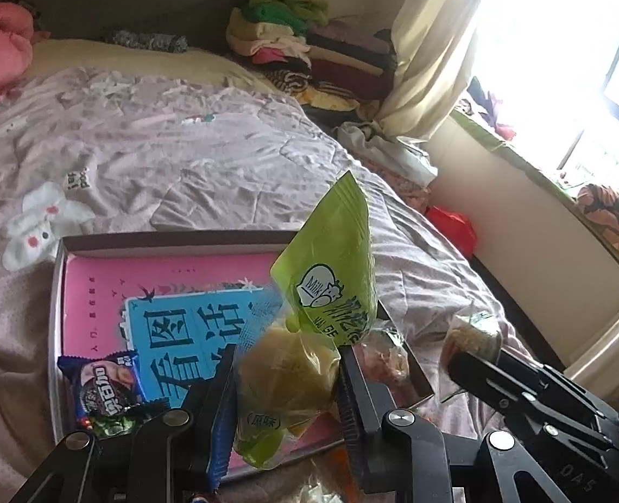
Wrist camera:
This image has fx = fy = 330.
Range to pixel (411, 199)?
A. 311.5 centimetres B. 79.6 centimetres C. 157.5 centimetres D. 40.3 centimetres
C. 157.5 centimetres
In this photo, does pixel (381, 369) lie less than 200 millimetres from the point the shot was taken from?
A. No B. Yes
A. No
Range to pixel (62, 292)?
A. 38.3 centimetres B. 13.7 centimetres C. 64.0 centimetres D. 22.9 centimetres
D. 22.9 centimetres
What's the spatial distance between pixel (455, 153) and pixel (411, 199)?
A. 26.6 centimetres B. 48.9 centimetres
B. 48.9 centimetres
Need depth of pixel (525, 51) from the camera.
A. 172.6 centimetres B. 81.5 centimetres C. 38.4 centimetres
A. 172.6 centimetres
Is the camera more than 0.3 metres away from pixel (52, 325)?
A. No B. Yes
A. No
